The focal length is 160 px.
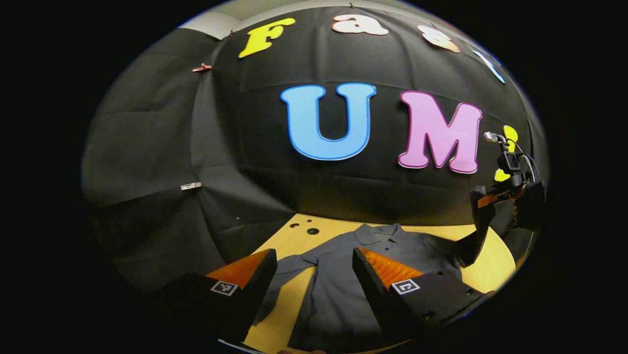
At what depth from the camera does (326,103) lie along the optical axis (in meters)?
0.475

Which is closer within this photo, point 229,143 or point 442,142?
point 442,142

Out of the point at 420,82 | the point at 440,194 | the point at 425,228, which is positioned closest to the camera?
the point at 420,82

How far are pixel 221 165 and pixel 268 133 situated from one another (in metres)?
0.290

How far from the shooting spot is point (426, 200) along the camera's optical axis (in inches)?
19.98

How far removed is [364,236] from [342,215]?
166mm

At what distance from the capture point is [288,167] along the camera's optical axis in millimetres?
636

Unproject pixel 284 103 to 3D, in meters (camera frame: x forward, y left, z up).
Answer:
(0.509, 0.104, 0.325)

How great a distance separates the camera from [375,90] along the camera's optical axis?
0.408 metres

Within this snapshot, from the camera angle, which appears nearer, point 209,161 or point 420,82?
point 420,82

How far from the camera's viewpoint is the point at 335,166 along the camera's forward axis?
56.9cm

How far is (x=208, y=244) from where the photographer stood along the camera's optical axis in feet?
1.985

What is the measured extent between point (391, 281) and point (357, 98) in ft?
1.759

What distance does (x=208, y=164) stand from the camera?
605 millimetres

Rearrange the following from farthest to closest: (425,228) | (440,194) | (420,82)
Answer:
(425,228)
(440,194)
(420,82)

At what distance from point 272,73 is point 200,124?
401 millimetres

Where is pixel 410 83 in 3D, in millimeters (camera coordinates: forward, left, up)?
(352, -329, 369)

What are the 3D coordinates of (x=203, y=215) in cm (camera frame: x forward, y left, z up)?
(60.8, 52.7, -19.1)

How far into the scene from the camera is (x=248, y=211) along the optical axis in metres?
0.732

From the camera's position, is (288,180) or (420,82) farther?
(288,180)

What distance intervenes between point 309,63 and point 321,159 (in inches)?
16.77

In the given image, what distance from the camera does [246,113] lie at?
56.4cm

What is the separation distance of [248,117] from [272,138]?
0.156 m
